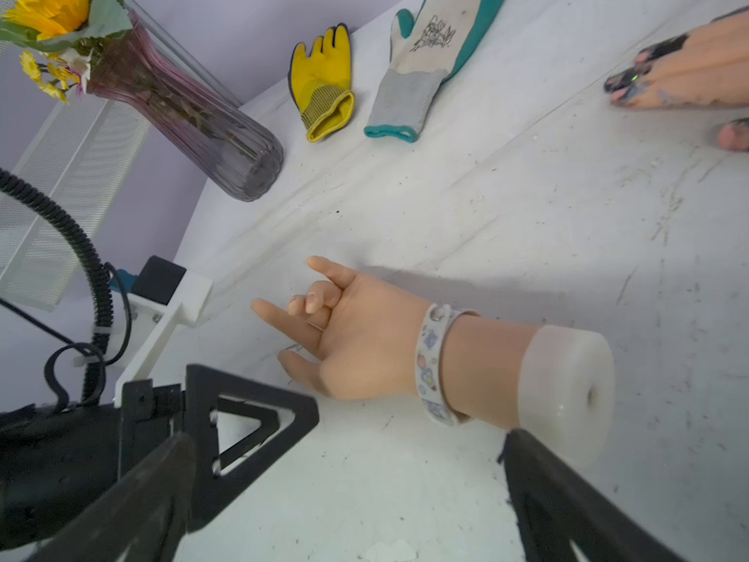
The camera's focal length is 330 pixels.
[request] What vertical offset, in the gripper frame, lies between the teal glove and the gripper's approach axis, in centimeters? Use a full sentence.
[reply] Aligning the fingers with the teal glove, as seen in the wrist camera, takes a vertical move of 15.8 centimeters up.
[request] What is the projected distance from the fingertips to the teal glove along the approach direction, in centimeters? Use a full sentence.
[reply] The fingertips would draw even with the teal glove after a forward move of 33.5 centimeters.
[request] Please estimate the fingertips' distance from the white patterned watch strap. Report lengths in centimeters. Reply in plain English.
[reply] Distance from the fingertips to the white patterned watch strap: 9.4 centimeters.
